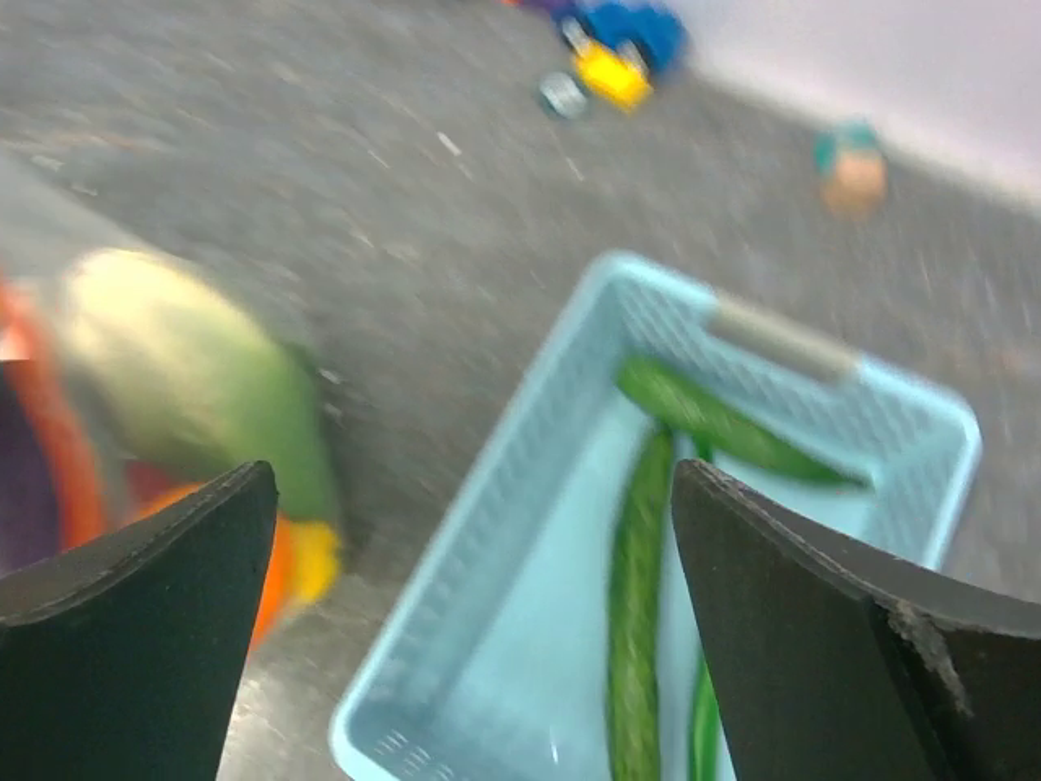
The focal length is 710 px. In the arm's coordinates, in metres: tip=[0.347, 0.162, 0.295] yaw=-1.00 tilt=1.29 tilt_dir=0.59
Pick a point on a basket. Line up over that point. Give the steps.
Basket: at (472, 703)
Where the gripper would land: (510, 608)
Offset right in the image ≈ -0.022 m
Offset up in the image ≈ -0.050 m
Image right, in the arm's axes = (cos(yaw), sin(yaw)) = (cos(-1.00), sin(-1.00)) = (0.540, -0.841)
Image up, in the arm's axes = (-sin(yaw), cos(yaw)) = (0.841, 0.540)
Move = offset right * image right + offset up * image up = -0.022 * (0.540, -0.841) + (-0.050) * (0.841, 0.540) = (-0.054, -0.008) m
New position = tip + move = (0.347, 0.162) + (-0.054, -0.008) = (0.293, 0.154) m
Length of the move = sqrt((-0.054)^2 + (-0.008)^2) = 0.055 m
Lined up already (within 0.02 m)? 0.055 >= 0.02, so no
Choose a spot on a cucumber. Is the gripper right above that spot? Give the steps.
Cucumber: at (674, 399)
Where the gripper would land: (510, 608)
Offset right in the image ≈ 0.099 m
Offset up in the image ≈ 0.113 m
Image right, in the arm's axes = (cos(yaw), sin(yaw)) = (cos(-1.00), sin(-1.00)) = (0.540, -0.841)
Image up, in the arm's axes = (-sin(yaw), cos(yaw)) = (0.841, 0.540)
Move = offset right * image right + offset up * image up = 0.099 * (0.540, -0.841) + 0.113 * (0.841, 0.540) = (0.148, -0.022) m
New position = tip + move = (0.347, 0.162) + (0.148, -0.022) = (0.495, 0.140) m
Length of the move = sqrt(0.148^2 + (-0.022)^2) = 0.150 m
Lined up (within 0.02 m)? 0.150 >= 0.02, so no
